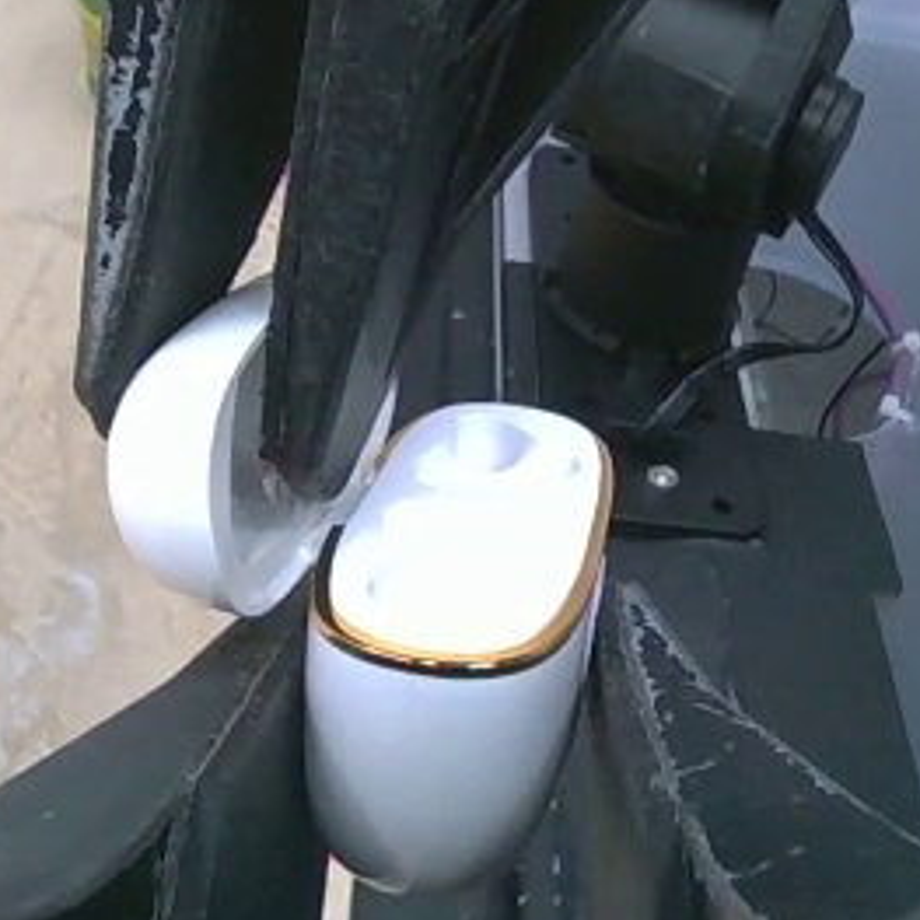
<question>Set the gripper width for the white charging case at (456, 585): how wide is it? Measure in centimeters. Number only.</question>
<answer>2.3</answer>
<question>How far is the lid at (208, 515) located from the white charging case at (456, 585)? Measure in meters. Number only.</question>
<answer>0.021</answer>
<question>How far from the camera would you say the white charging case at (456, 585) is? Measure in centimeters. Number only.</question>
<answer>11.2</answer>
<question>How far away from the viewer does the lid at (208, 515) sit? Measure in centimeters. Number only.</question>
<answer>10.6</answer>
